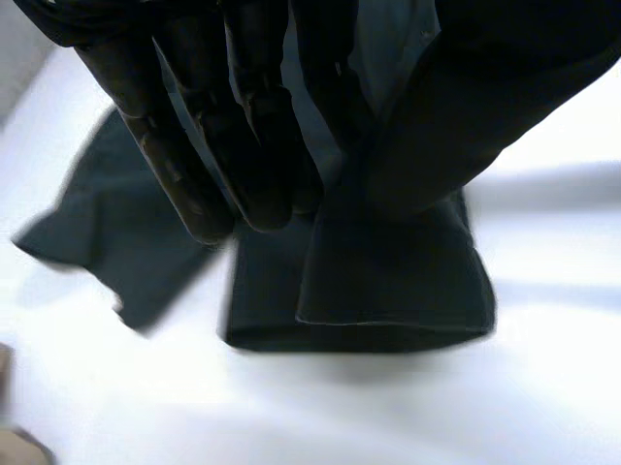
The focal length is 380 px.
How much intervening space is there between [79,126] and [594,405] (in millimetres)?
656

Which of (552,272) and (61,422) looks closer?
(552,272)

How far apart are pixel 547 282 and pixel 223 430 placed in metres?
0.240

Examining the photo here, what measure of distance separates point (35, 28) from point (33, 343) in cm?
69.7

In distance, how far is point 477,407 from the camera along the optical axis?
227 mm

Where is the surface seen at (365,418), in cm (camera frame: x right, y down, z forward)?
(3.4, 11.8, 24.3)

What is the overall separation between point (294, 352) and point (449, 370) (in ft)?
0.349

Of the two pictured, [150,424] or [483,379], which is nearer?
[483,379]

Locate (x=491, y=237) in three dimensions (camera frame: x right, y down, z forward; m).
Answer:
(0.127, 0.001, 0.269)

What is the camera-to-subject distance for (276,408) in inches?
10.28

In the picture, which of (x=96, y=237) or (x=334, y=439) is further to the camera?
(x=96, y=237)

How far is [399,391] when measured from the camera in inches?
9.64

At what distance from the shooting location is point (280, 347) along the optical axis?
27.9 cm

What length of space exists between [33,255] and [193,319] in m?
0.263

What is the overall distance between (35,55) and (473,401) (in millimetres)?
946

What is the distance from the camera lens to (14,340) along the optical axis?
0.386 m

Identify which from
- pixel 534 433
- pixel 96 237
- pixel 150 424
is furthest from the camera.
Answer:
pixel 96 237

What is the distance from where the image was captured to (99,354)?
333mm

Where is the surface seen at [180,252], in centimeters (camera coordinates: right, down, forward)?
(-12.2, 1.6, 35.6)

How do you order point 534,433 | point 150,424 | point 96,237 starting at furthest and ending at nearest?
1. point 96,237
2. point 150,424
3. point 534,433

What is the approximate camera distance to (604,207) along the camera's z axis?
0.822 feet

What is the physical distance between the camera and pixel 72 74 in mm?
669

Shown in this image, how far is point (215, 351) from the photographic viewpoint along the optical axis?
295 millimetres
